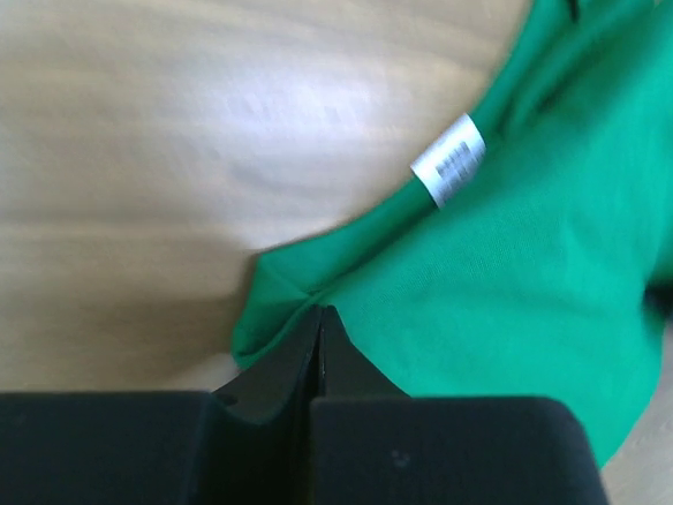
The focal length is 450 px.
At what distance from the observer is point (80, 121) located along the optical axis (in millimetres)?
111

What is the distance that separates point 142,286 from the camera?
0.129 m

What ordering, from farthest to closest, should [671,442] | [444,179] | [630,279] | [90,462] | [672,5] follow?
[671,442] > [630,279] > [672,5] > [444,179] > [90,462]

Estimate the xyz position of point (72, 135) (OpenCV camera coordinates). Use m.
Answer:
(-0.065, -0.029, 0.111)

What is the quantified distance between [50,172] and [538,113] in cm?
18.0

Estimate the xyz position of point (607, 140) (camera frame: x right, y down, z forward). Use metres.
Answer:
(0.122, -0.050, 0.200)

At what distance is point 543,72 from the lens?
0.185 m

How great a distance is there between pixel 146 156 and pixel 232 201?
2.7 centimetres

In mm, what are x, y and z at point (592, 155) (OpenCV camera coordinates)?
(114, -43, 198)

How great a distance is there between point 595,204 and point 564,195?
3.1 cm

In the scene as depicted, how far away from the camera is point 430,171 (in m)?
0.172

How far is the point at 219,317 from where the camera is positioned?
0.144 meters

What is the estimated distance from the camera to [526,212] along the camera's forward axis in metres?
0.189

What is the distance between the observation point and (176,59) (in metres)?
0.119

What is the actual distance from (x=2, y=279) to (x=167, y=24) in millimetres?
76

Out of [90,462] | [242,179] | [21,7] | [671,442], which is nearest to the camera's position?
[90,462]

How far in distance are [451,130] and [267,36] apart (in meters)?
0.079

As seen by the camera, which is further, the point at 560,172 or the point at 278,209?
the point at 560,172

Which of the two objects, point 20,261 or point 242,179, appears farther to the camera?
point 242,179

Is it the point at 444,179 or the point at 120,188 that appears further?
the point at 444,179

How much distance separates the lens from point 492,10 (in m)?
0.168

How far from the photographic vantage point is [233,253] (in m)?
0.141

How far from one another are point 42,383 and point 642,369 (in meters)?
0.350
